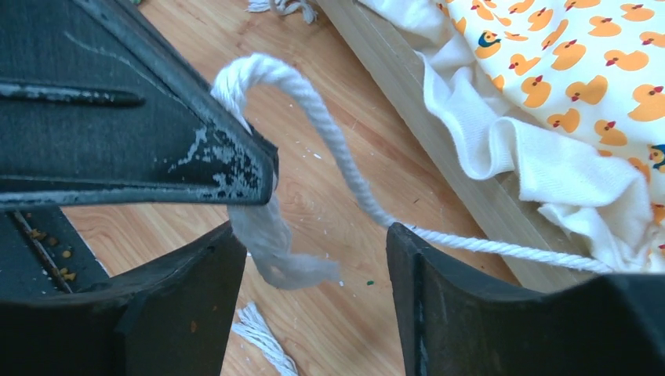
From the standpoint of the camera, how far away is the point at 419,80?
21.9 centimetres

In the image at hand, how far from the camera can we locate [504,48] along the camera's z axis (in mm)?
188

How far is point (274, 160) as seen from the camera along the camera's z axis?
0.086 m

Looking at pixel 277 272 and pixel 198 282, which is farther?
pixel 277 272

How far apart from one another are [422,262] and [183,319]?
64 millimetres

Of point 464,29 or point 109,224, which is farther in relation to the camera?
point 109,224

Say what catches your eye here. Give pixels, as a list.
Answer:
- cord (337, 157)

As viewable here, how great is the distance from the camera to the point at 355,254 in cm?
29.5

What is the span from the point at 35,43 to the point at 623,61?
0.704 ft

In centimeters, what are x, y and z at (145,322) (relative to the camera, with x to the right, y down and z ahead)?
(-3.5, 2.6, 6.4)

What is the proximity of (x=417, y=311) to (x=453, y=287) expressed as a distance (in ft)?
0.052

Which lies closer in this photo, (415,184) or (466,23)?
(466,23)

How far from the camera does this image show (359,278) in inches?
11.28

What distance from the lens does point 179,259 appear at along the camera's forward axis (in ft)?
0.316

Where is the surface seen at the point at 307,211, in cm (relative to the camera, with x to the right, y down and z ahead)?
(-2.0, 2.4, 31.3)

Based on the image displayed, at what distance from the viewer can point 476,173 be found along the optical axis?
174mm

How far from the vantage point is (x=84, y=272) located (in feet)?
1.006

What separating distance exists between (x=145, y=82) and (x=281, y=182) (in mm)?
255
